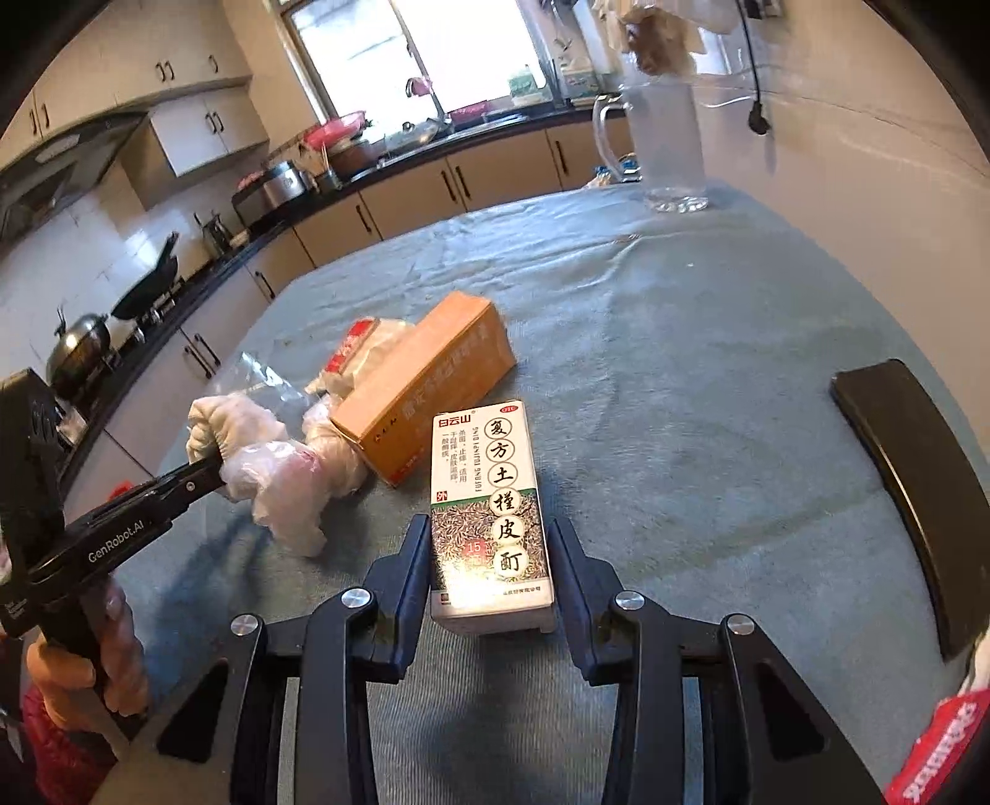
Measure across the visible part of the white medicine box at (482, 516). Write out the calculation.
Actual size: about 3.4 cm
Edge pixels: (431, 517), (541, 515)
Size in pixels = sqrt((541 - 431)^2 + (517 - 515)^2) = 110 px
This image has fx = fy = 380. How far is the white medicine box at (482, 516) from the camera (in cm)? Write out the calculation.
Distance from the camera = focal length * actual size / size in pixels = 380 * 3.4 / 110 = 11.7 cm
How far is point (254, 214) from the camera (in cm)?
121.7
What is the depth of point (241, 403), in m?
0.169
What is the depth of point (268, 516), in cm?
13.7
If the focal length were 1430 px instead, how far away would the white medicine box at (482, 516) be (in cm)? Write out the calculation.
Distance from the camera = focal length * actual size / size in pixels = 1430 * 3.4 / 110 = 44.2 cm
